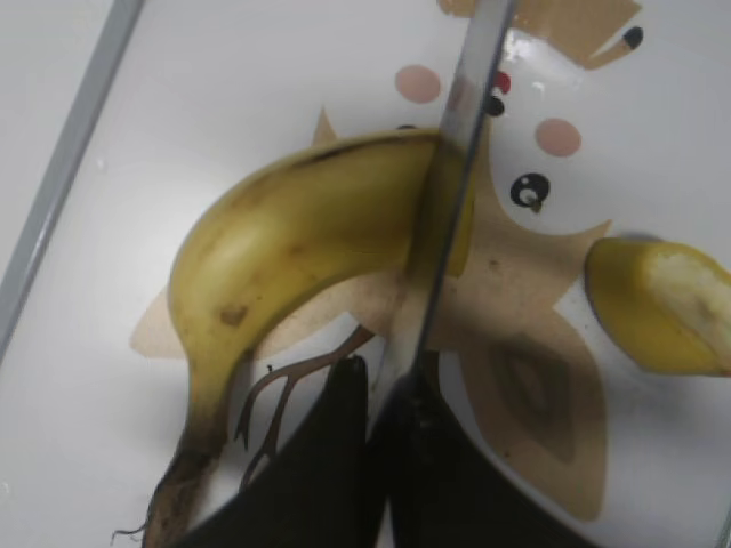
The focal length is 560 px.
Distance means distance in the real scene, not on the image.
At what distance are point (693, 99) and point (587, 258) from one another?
0.06m

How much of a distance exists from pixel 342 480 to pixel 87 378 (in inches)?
4.38

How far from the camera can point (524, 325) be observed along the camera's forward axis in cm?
16.3

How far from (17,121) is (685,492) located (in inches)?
8.66

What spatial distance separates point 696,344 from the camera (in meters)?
0.14

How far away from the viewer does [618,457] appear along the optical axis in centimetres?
16.5

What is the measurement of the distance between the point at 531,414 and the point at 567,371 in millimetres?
16

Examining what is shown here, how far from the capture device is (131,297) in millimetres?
158

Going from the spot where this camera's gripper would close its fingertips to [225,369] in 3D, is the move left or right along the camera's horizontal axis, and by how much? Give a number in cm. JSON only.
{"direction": "left", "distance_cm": 3.8}

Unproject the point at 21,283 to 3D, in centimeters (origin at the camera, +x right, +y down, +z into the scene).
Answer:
(-9.7, 0.7, 15.7)

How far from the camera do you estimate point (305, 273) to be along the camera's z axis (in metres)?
0.14

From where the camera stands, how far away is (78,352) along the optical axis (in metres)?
0.16

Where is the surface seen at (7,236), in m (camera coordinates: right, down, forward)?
(-0.101, -0.006, 0.158)

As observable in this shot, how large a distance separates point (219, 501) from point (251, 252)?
0.07 meters

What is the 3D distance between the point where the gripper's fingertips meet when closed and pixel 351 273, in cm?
3.5

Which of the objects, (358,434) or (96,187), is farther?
(96,187)

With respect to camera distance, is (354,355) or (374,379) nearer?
(374,379)

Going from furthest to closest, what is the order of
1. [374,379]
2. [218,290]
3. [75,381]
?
[75,381]
[218,290]
[374,379]

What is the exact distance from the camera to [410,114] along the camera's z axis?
0.16m

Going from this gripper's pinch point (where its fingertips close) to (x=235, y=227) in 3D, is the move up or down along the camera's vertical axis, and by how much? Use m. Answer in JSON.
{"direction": "up", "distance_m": 0.039}

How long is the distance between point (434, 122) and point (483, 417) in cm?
8.6

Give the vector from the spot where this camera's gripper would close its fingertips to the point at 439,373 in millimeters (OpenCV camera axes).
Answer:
(18, 1, 41)

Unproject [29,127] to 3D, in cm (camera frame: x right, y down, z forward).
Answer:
(-9.6, -3.6, 15.9)

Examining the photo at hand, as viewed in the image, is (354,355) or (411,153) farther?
(354,355)

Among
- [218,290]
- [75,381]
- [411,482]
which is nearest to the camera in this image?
[411,482]

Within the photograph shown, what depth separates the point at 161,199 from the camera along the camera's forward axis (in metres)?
0.16

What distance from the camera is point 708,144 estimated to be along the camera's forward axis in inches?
6.56
